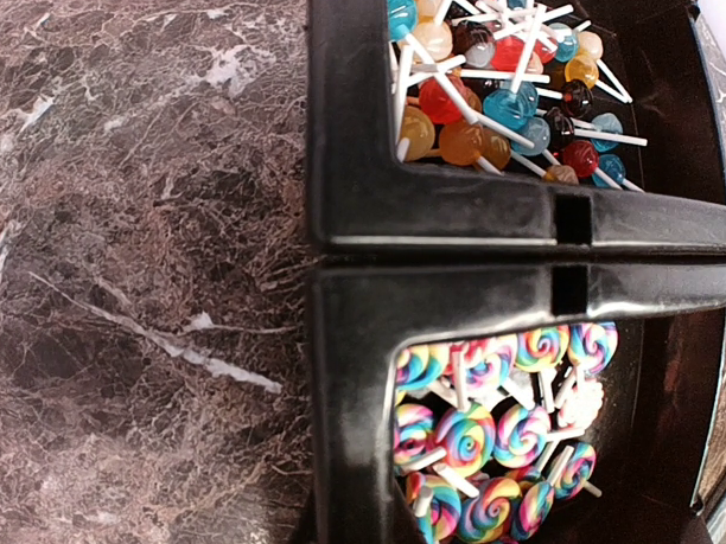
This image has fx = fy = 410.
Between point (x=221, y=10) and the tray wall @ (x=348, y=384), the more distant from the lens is point (x=221, y=10).
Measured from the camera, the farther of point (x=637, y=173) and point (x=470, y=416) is point (x=637, y=173).
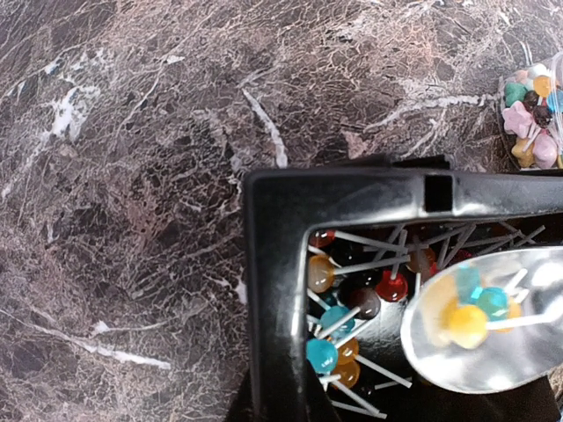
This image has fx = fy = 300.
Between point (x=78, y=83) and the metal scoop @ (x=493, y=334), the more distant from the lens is point (x=78, y=83).
